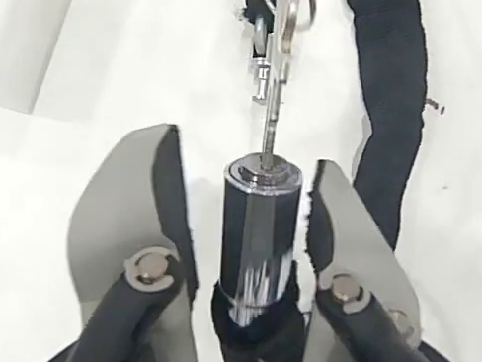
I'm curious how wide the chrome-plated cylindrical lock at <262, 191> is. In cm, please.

1.5

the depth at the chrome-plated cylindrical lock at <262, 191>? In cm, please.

9.4

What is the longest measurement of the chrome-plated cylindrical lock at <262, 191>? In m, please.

0.034

